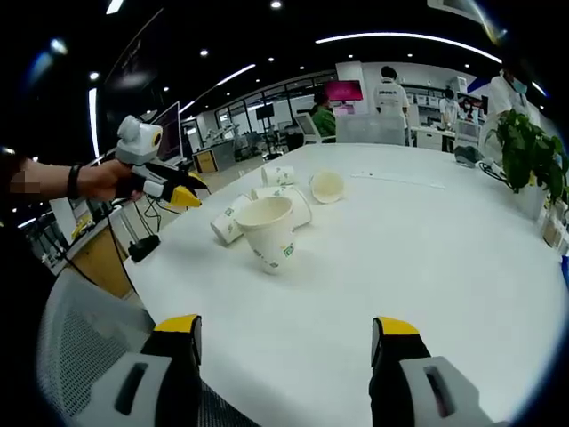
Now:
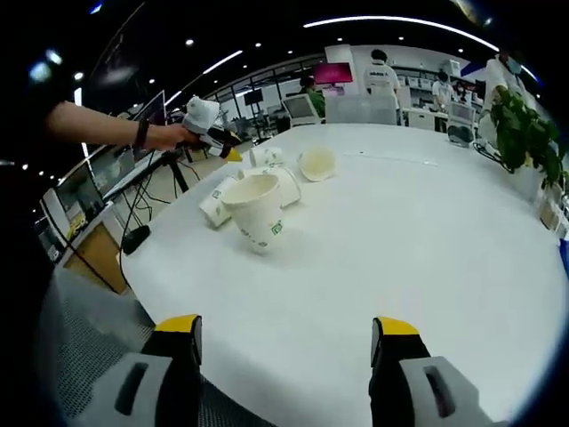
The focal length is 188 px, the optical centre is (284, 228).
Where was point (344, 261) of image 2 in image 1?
[351, 285]
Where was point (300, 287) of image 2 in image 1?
[308, 308]
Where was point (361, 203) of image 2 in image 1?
[369, 227]
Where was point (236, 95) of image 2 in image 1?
[248, 109]
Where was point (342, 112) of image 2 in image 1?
[352, 131]
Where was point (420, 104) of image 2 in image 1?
[428, 122]
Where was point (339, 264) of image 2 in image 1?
[346, 287]
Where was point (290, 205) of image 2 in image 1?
[301, 227]
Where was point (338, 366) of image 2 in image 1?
[341, 382]
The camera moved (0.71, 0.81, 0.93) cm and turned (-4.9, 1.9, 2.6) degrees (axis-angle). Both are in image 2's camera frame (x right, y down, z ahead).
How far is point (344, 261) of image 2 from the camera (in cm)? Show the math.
Match in image 1: (351, 285)
Lens distortion: small
Corrected for the turn = (351, 285) rotated by (4.9, -1.9, -2.6) degrees = (345, 264)
Disparity in y = 264 - 261 = 3 px, too small to triangulate
Estimated depth ~ 21.7 cm
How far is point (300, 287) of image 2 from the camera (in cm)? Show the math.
Match in image 1: (308, 308)
Lens distortion: too large to triangulate
Estimated depth ~ 20.3 cm
